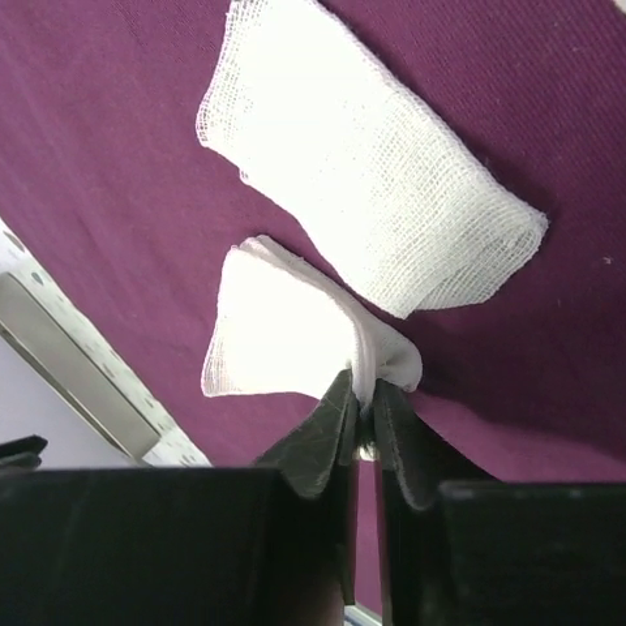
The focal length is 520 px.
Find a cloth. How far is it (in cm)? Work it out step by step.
Pixel: (322, 131)
Edge pixels: (225, 39), (492, 294)
Apparent span = sqrt((492 - 225)^2 + (294 - 39)^2) = 369 px
Real span: about 7.3 cm
Depth = focal length * real span / apparent span = 520 * 7.3 / 369 = 10.3 cm
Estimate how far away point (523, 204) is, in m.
0.083
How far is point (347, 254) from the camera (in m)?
0.115
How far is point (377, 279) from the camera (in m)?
0.114
